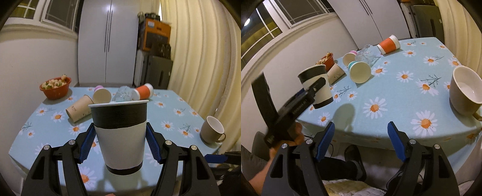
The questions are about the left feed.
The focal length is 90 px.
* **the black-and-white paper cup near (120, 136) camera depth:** 3 inches
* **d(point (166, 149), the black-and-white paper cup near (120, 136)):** 2 inches
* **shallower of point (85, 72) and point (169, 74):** point (169, 74)
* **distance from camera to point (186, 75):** 35 inches
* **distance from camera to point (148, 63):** 46 inches
